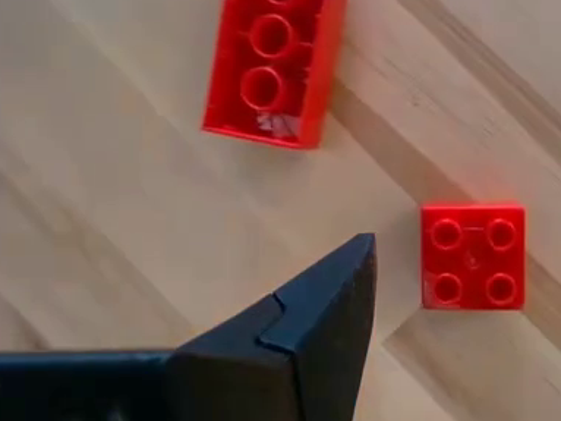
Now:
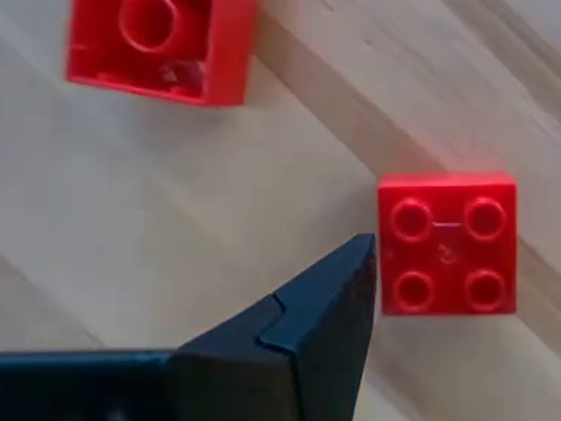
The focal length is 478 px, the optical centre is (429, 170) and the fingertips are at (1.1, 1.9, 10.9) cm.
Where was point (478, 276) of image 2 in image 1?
[496, 278]
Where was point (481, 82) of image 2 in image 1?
[499, 134]
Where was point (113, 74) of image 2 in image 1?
[234, 125]
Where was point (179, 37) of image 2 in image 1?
[281, 99]
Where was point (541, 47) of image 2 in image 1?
[545, 107]
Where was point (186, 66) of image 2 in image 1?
[284, 120]
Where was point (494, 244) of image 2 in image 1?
[508, 253]
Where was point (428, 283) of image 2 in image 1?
[458, 283]
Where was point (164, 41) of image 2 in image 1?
[271, 102]
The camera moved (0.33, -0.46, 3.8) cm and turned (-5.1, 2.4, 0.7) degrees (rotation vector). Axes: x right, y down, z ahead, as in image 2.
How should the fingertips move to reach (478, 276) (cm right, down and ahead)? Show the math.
Same point in image 1: (496, 278)
Lens distortion: small
With the camera's turn undone = (496, 278) rotated by (5.1, -2.4, -0.7) degrees = (476, 233)
Shift in y = 233 − 276 = -43 px
Pixels from centre = 233 − 170 = 63 px
Depth = (focal length × move down − pixels from centre × move ahead) ÷ shift = (478 × (-0.46) − 63 × 3.8) ÷ (-43) = (-219.88 − 239.4) ÷ (-43) = -459.28 ÷ (-43) = 10.7 cm
Right of the camera = (x − centre x) × depth ÷ focal length = (478 − 429) × 10.7 ÷ 478 = 1.1 cm
Down from the camera = (y − centre y) × depth ÷ focal length = (276 − 170) × 10.7 ÷ 478 = 2.4 cm
From the fingertips = (right, down, depth) − fingertips = (1.1, 2.4, 10.7) − (1.1, 1.9, 10.9) = (0.0, 0.5, -0.2) cm
Between the fingers? yes
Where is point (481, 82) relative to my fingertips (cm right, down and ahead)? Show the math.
Same point in image 1: (499, 134)
Lens distortion: small
With the camera's turn undone = (499, 134) rotated by (5.1, -2.4, -0.7) degrees = (479, 90)
Shift in y = 90 − 82 = 8 px, too small to triangulate
Estimated depth ≈ 12.3 cm
Right of the camera = (x − centre x) × depth ÷ focal length = (481 − 429) × 12.3 ÷ 478 = 1.3 cm
Down from the camera = (y − centre y) × depth ÷ focal length = (82 − 170) × 12.3 ÷ 478 = -2.3 cm
From the fingertips = (right, down, depth) − fingertips = (1.3, -2.3, 12.3) − (1.1, 1.9, 10.9) = (0.2, -4.2, 1.4) cm
Between the fingers? no
